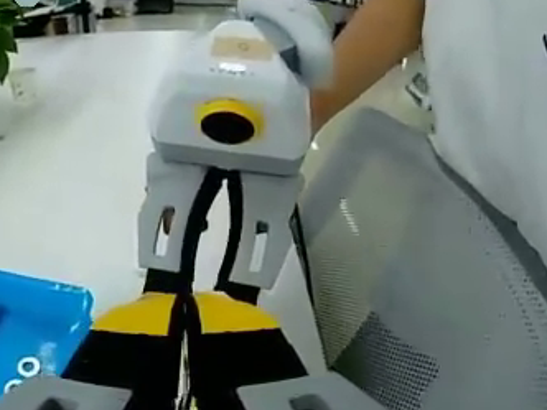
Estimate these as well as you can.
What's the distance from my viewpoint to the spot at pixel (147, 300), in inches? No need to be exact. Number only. 4
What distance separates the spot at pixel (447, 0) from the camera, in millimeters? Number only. 215
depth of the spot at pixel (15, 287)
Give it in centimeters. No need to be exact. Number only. 22
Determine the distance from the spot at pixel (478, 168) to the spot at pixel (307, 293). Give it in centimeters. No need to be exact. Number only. 19
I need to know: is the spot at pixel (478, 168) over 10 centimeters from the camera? yes
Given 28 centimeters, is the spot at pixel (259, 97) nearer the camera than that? yes
